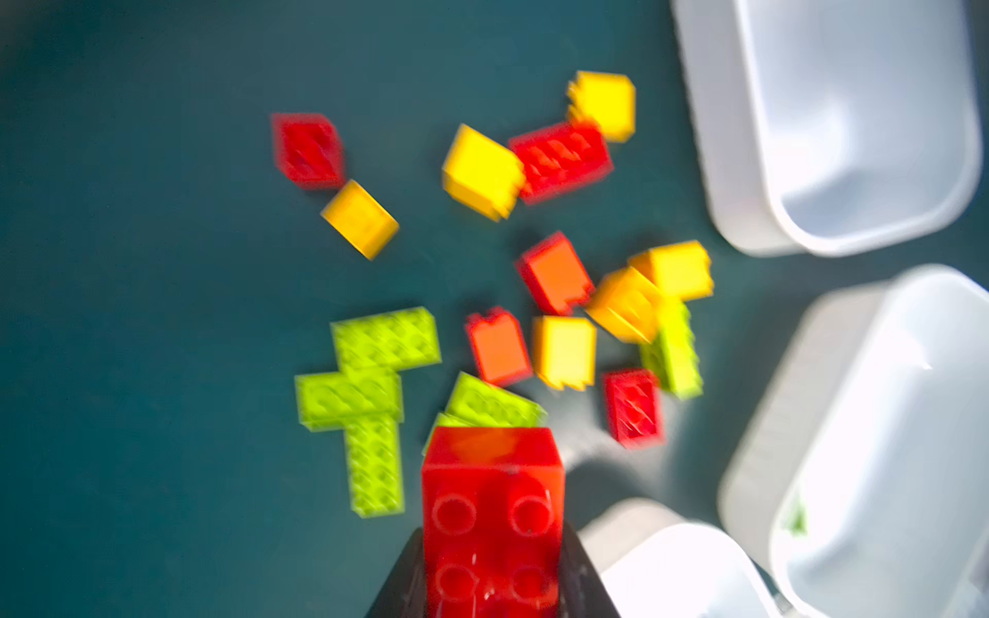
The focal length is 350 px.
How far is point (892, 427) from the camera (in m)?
0.31
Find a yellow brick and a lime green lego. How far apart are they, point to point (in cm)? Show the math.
Yellow brick: at (355, 213), depth ≈ 23.6 cm
Lime green lego: at (393, 340), depth ≈ 23.6 cm
Difference in the image plane ≈ 8.5 cm
Depth difference = 23.6 − 23.6 = 0.0 cm
Total distance = √(difference in the image plane² + depth difference²) = √(8.5² + 0.0²) = 8.5 cm
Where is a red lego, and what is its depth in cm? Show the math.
Pixel: (492, 473)
Edges: (423, 522), (562, 522)
Apparent size = 562 − 423 = 139 px
True size ≈ 3.1 cm
Depth = focal length × true size ÷ apparent size = 350 × 3.1 ÷ 139 = 7.8 cm
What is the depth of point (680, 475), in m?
0.29
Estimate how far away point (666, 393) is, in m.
0.28
